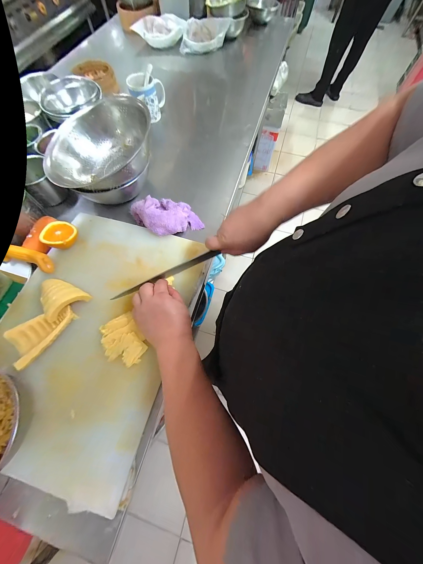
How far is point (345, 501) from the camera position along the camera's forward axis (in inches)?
4.26

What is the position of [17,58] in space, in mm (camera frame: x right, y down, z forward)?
(-1319, -1522, 1318)

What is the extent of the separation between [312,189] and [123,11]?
4.155ft

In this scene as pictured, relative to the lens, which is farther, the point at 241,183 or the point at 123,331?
the point at 241,183

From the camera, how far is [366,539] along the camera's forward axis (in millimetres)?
92

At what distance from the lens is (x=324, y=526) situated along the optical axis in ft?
0.336

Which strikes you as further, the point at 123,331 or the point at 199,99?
the point at 199,99

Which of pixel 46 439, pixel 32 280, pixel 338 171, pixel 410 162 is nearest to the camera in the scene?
pixel 410 162

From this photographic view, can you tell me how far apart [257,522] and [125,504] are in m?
0.267

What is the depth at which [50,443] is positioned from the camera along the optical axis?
1.029ft

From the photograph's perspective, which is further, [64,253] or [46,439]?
[64,253]

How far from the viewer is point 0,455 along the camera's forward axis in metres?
0.287

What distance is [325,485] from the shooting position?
0.120 meters

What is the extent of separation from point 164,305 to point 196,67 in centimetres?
112.3

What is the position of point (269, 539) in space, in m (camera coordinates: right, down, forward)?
(0.042, 0.189, 0.142)

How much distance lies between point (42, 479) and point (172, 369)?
0.267 m

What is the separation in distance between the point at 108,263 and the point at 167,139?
1.921 ft

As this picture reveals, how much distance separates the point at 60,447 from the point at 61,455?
0.011m

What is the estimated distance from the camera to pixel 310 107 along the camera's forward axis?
2022 millimetres

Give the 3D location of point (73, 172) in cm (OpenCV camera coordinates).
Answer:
(-32.3, -25.6, 45.4)

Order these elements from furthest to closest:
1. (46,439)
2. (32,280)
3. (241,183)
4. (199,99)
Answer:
(241,183) > (199,99) > (32,280) > (46,439)

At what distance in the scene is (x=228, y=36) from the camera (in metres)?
0.850

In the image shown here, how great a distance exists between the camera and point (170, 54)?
2.661 ft
